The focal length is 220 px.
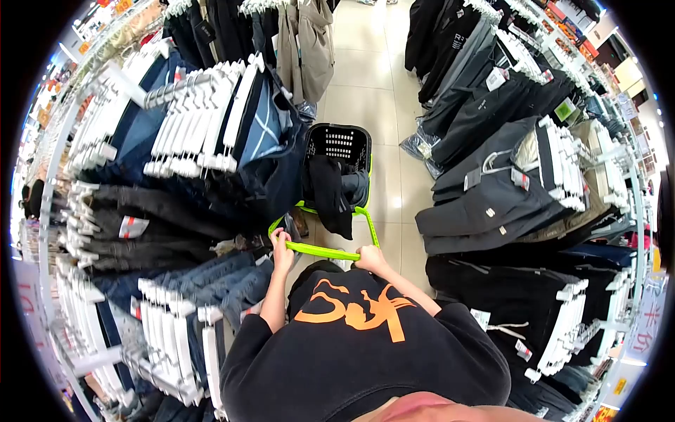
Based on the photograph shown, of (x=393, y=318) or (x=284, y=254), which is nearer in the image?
(x=393, y=318)

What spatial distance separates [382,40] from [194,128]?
238.3 centimetres

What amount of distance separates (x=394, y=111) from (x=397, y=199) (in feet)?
2.56

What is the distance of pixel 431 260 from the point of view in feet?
4.26

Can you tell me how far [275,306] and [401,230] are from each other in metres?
1.19

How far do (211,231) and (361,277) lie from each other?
48.4 centimetres

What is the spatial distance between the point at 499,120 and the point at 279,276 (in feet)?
3.92

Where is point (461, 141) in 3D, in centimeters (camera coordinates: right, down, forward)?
(72.5, -48.5, 112.7)

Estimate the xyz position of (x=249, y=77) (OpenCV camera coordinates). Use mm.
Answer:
(-207, -313, 366)

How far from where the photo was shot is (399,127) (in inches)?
62.62

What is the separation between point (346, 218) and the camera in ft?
3.43

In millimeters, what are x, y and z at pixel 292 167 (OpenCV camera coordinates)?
(-167, -173, 678)

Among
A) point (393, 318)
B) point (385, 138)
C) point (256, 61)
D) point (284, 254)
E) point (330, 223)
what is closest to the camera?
point (393, 318)

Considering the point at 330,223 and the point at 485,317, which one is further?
the point at 330,223

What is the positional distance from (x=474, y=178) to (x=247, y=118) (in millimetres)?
801

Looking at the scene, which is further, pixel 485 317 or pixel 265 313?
pixel 485 317

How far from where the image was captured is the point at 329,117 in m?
1.57

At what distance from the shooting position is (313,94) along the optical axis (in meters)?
0.94

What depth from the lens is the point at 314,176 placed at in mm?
1000

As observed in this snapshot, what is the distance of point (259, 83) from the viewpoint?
1.379 feet

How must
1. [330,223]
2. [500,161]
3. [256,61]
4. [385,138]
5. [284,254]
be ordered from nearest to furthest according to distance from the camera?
[256,61] → [284,254] → [500,161] → [330,223] → [385,138]

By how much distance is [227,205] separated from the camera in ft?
1.60

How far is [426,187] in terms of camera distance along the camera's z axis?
4.758 ft
